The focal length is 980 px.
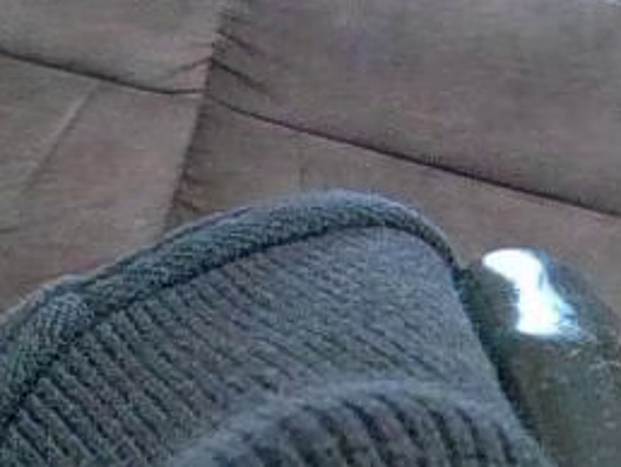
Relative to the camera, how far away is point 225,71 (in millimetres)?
973

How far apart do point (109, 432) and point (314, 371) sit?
0.015 meters

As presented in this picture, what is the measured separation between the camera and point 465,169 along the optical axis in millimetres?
954

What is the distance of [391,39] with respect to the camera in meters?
0.957

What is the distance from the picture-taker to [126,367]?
0.230 feet

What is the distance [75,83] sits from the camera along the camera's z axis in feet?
3.082

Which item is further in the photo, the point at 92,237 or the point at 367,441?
the point at 92,237

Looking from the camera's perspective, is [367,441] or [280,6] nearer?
[367,441]

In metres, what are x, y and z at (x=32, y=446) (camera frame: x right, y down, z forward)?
(-0.020, 0.015, 0.070)

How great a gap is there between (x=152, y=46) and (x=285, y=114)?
0.142 metres

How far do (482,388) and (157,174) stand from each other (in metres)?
0.897

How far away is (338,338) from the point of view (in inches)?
2.73

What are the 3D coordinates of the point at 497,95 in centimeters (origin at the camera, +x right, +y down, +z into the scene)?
(17.9, -13.1, 95.1)

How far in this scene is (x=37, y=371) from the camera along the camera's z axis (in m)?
0.072

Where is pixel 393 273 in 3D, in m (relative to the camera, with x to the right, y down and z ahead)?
(0.007, 0.003, 0.078)

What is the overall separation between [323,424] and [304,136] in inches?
35.83

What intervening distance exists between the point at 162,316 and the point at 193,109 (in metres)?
0.914

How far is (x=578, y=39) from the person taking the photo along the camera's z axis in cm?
95.6

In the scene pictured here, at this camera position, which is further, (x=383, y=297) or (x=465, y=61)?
(x=465, y=61)

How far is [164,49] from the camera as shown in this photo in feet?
3.131
